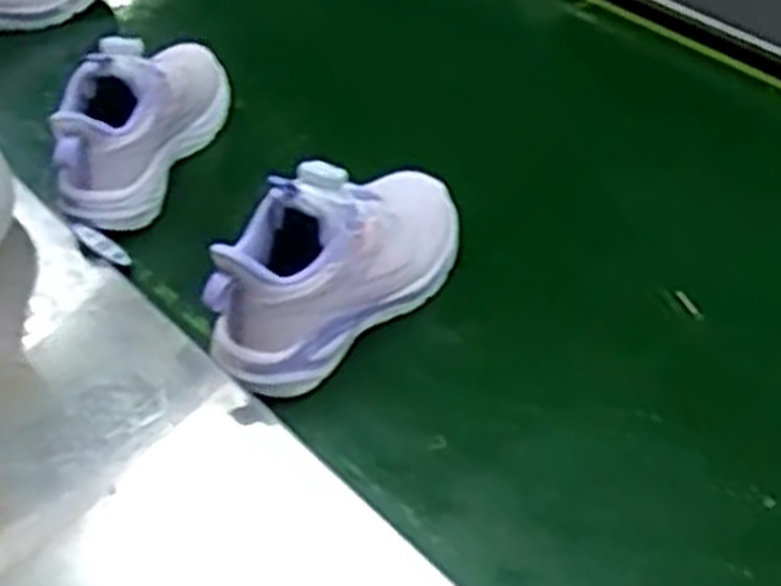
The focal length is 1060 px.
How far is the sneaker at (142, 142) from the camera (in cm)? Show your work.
Edge pixels: (132, 38), (132, 233)
Real size parallel to the image plane ≈ 14.6 cm
Apparent size = 233 - 38 = 195 px
Depth = focal length * real size / apparent size = 1060 * 14.6 / 195 = 79.4 cm
